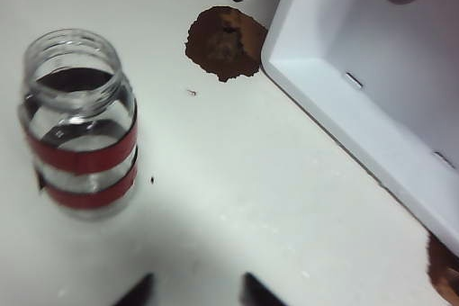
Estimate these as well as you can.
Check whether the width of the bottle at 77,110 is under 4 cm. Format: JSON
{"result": false}
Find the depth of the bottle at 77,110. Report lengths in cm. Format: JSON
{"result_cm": 19.9}
